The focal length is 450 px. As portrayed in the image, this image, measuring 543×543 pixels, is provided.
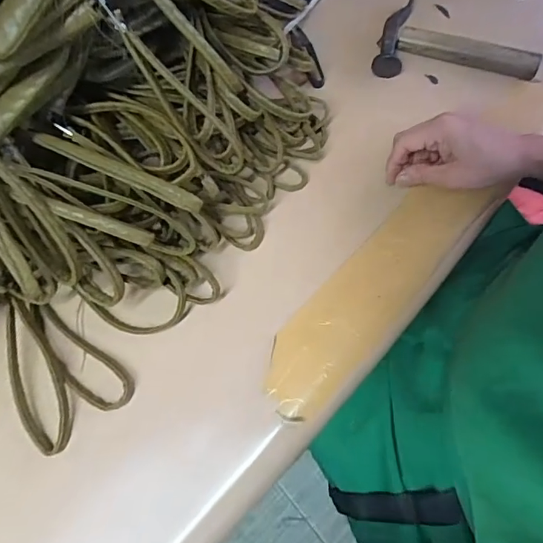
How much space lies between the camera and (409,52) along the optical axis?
48.8 centimetres

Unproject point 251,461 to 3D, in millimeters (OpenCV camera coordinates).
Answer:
(-14, 151, 395)

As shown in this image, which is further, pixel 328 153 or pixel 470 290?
pixel 328 153

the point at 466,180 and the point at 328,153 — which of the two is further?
the point at 328,153

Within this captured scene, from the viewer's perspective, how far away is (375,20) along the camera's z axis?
517 millimetres

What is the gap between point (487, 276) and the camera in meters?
0.402

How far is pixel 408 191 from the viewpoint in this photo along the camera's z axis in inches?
17.40

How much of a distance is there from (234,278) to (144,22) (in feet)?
0.844

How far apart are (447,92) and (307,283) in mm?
269

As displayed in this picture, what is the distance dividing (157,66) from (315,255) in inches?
8.99

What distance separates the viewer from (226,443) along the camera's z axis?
0.408 metres

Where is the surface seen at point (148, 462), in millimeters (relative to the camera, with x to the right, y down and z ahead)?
(-101, 155, 411)

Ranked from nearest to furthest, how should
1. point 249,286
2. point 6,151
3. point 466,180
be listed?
point 6,151 < point 466,180 < point 249,286

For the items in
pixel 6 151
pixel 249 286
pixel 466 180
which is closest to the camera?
pixel 6 151

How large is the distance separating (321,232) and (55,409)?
287 mm

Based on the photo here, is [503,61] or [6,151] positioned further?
[503,61]

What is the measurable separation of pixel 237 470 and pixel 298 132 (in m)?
0.318

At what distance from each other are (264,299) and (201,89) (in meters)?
0.221

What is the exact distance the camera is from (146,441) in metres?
0.415

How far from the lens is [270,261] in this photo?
0.455 metres

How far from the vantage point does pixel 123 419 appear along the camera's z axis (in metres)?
0.417

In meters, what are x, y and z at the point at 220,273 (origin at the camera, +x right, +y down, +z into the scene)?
(-0.047, -0.002, 0.445)

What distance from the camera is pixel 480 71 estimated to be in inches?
18.55
